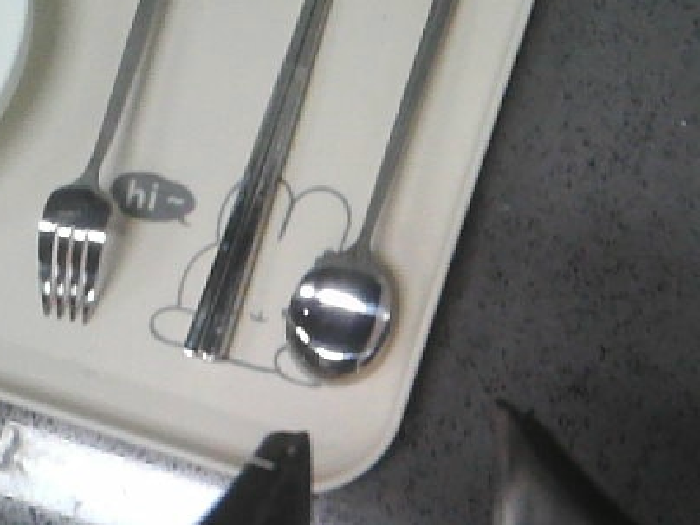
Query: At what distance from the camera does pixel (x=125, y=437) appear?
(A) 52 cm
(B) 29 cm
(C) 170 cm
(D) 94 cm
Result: B
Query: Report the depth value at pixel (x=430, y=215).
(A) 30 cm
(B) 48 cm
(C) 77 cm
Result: A
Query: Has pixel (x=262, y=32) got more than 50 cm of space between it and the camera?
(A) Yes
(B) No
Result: B
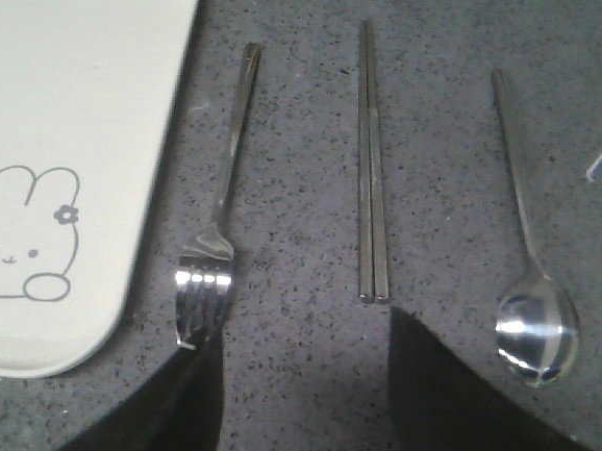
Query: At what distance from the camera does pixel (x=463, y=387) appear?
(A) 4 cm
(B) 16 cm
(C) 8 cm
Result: C
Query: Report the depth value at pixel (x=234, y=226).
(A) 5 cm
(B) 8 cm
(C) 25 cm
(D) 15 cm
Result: C
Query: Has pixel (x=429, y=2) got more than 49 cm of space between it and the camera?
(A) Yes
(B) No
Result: B
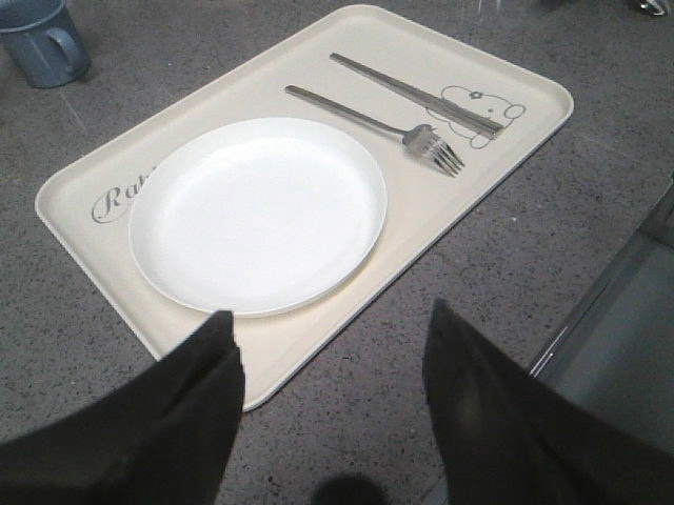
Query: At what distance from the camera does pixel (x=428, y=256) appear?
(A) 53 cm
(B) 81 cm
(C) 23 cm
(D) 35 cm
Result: D
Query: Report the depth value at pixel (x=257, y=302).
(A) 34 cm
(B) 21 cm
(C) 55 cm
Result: A
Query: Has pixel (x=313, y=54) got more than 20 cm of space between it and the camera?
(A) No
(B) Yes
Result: B
